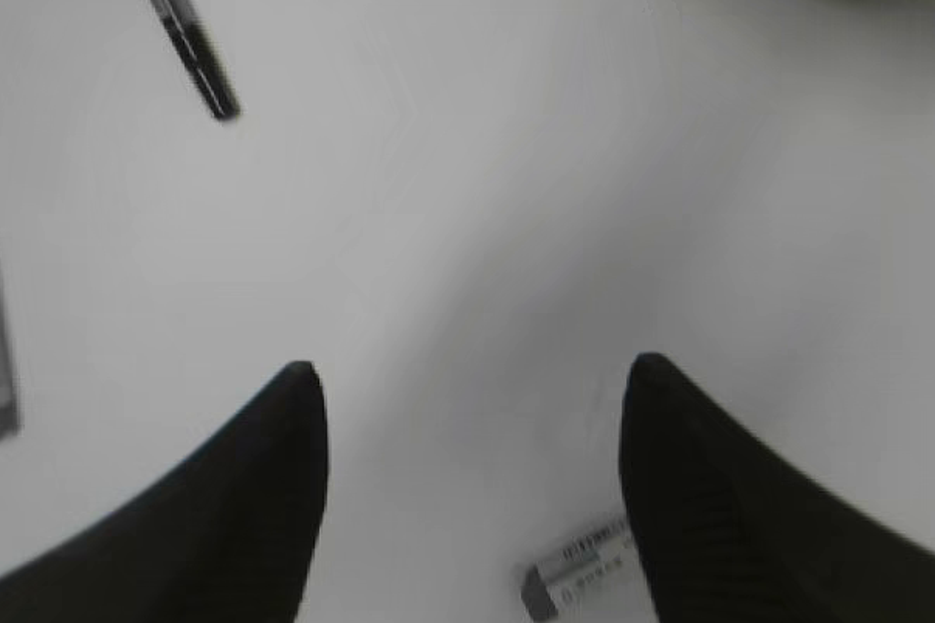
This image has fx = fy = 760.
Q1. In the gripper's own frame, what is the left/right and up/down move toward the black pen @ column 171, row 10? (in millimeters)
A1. left 88 mm and up 47 mm

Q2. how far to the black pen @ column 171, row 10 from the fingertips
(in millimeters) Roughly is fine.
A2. 172 mm

